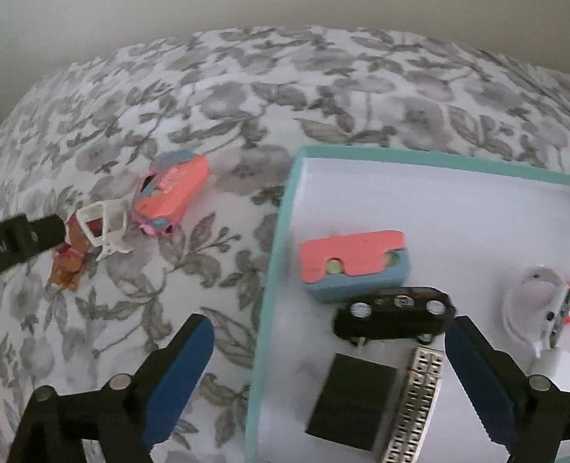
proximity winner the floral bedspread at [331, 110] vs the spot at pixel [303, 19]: The floral bedspread at [331, 110]
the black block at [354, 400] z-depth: 152mm
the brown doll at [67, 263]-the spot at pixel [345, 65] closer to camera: The brown doll at [67, 263]
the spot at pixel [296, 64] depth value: 354mm
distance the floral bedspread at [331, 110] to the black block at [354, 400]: 264mm
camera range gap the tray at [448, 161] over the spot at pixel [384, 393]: 71mm
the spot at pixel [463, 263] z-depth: 204mm
